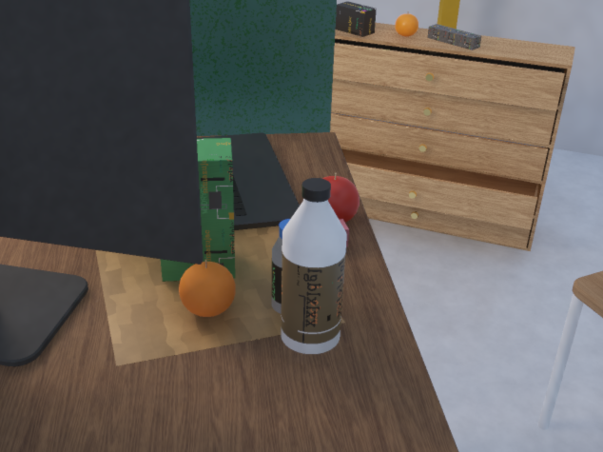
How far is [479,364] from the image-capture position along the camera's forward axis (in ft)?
7.137

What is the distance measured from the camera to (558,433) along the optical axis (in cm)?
195.7

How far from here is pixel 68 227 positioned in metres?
0.803

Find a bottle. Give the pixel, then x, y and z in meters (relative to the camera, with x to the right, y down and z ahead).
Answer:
(313, 272), at (0.013, 0.049, 0.790)

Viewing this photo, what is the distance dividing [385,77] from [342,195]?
5.085 ft

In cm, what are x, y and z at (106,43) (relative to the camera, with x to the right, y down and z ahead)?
(-17.9, -16.8, 68.3)

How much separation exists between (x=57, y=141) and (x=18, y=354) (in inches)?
9.79

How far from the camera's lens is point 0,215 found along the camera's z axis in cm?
81.3

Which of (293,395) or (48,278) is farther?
(48,278)

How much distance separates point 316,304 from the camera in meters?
0.812

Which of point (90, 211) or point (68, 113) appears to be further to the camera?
point (90, 211)

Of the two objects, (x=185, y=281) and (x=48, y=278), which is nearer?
(x=185, y=281)

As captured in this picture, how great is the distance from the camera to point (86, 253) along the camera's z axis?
3.322ft

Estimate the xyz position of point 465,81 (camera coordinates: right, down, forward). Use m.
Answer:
(0.533, -0.469, 2.430)

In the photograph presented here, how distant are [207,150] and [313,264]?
216mm

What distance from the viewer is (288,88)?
4.722 ft

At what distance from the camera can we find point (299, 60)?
1.412 meters

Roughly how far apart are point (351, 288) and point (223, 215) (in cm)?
19.1
